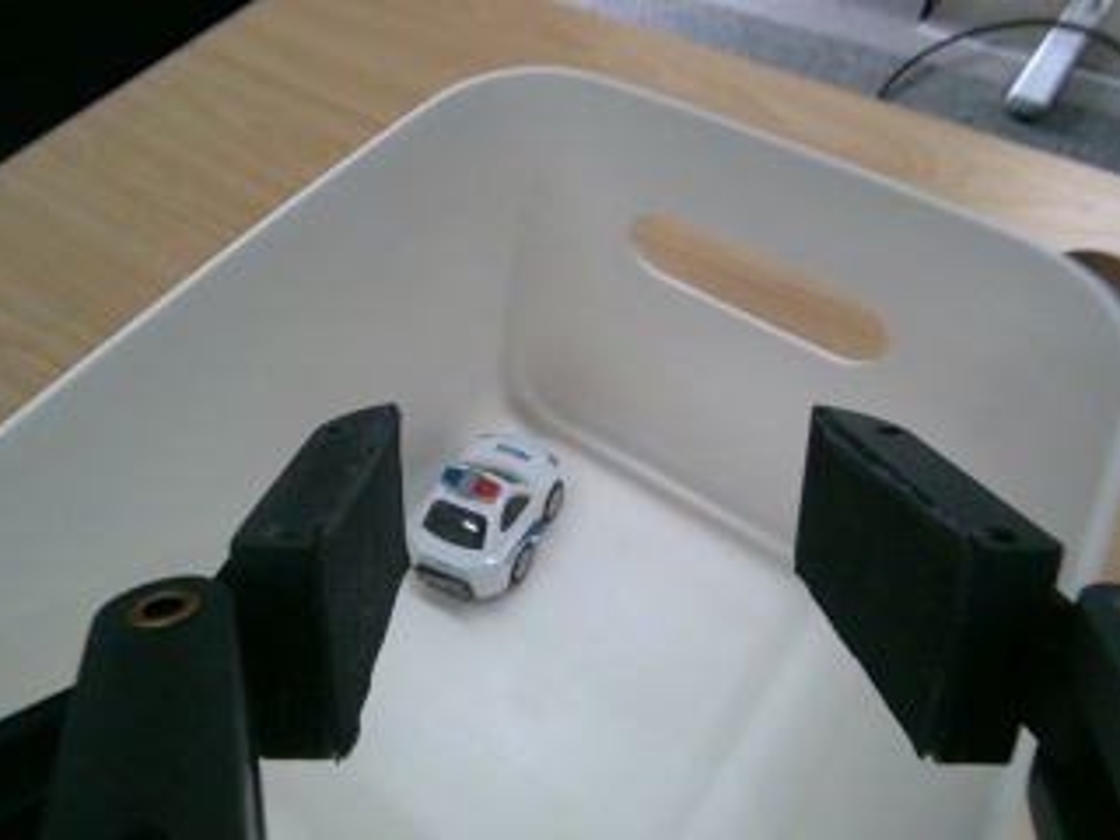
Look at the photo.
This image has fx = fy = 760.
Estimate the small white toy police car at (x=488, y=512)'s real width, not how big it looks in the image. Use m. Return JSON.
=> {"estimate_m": 0.042}
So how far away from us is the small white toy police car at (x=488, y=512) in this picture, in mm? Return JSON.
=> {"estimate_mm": 259}
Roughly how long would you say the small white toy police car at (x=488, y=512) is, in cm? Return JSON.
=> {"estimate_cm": 6.3}
